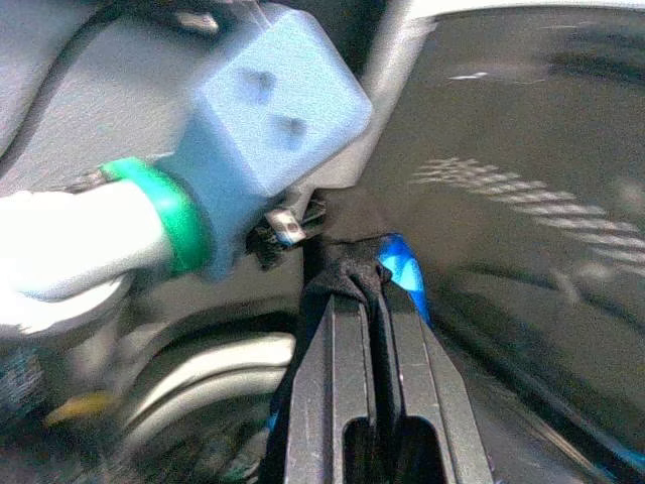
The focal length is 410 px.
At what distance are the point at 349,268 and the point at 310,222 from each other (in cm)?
3.0

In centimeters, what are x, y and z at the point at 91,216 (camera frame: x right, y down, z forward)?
(-8.2, -0.8, 14.4)

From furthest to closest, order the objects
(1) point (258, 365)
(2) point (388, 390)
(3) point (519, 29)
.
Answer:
1. (1) point (258, 365)
2. (3) point (519, 29)
3. (2) point (388, 390)

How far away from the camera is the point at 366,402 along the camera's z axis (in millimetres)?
69

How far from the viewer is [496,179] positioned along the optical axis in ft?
1.195

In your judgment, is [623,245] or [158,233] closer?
[158,233]

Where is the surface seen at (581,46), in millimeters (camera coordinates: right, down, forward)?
(206, -151, 318)

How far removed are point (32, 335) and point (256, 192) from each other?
10.9 cm

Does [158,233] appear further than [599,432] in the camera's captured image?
No

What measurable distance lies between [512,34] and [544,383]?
0.992 feet

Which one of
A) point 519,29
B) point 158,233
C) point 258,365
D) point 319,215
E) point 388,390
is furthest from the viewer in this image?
point 258,365

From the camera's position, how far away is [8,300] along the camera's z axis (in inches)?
5.85

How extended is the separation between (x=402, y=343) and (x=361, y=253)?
0.038 metres

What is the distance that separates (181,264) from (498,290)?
29.9cm

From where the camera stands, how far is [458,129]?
385 mm

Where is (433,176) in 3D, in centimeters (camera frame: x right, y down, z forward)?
(11.2, -6.0, 40.1)

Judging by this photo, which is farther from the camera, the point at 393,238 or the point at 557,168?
the point at 557,168

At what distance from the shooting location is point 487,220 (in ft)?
1.213

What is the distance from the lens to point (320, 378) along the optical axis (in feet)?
0.241

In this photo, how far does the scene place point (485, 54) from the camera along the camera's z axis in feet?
1.217

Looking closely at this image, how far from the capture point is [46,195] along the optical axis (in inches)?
5.78

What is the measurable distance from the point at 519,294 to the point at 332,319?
0.317 m

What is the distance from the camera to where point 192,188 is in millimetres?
149
